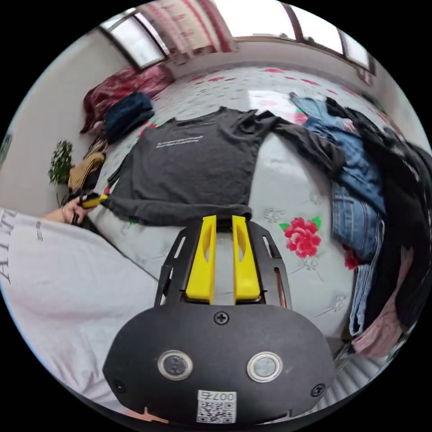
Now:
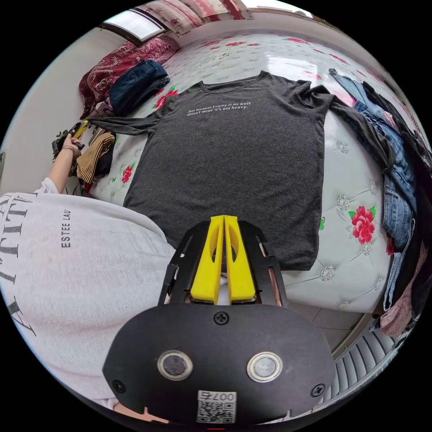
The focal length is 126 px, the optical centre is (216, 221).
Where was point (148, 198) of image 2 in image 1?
[117, 213]
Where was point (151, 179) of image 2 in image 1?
[122, 198]
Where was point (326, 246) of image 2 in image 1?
hidden
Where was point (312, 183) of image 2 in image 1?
[238, 199]
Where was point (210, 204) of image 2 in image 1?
[156, 218]
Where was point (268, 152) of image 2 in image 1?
[203, 176]
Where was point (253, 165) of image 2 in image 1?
[190, 187]
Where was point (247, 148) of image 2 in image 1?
[189, 174]
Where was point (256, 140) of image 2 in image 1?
[197, 167]
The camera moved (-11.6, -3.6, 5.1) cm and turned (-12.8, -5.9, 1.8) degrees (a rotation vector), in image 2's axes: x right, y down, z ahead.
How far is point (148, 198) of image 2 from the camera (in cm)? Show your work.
Same point in image 1: (117, 213)
Lens distortion: too large to triangulate
Depth by eye ≈ 34.4 cm
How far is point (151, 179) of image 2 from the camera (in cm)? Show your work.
Same point in image 1: (122, 198)
Lens distortion: too large to triangulate
Depth by eye ≈ 35.0 cm
